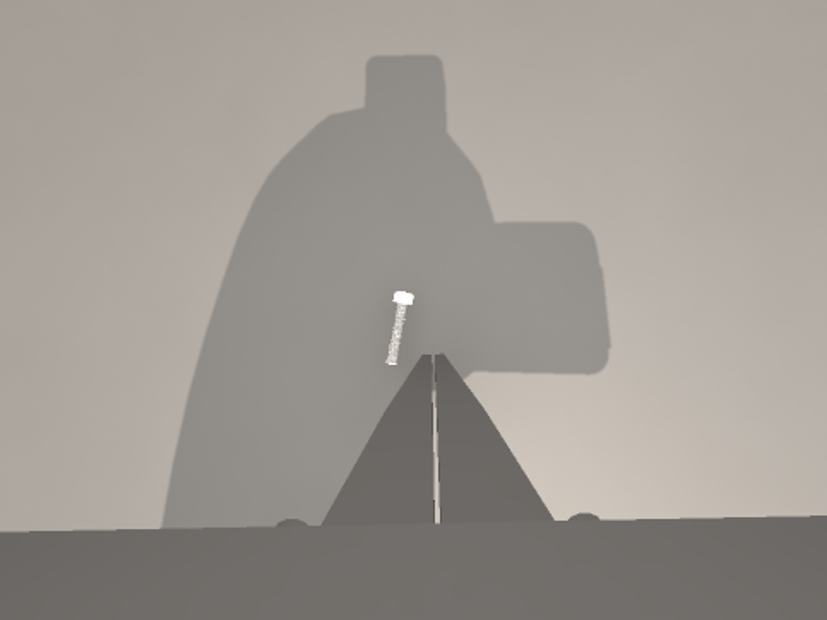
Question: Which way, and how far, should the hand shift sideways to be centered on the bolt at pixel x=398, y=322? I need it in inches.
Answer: Left 0.5 inches

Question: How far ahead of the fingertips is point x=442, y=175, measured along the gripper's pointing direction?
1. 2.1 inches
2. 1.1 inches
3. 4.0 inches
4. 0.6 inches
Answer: 2

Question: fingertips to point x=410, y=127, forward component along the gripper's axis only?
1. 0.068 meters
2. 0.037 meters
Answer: 2

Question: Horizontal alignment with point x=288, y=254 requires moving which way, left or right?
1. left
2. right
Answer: 1

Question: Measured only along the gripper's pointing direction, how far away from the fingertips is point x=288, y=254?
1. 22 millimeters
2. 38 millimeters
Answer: 1

